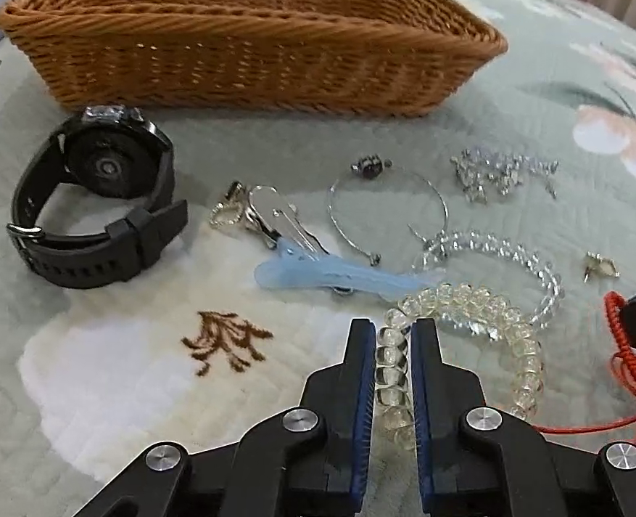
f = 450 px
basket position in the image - (x=230, y=39)
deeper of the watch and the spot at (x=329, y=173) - the spot at (x=329, y=173)
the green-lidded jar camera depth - no green-lidded jar in view
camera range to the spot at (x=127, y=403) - 124 millimetres
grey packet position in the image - not in view
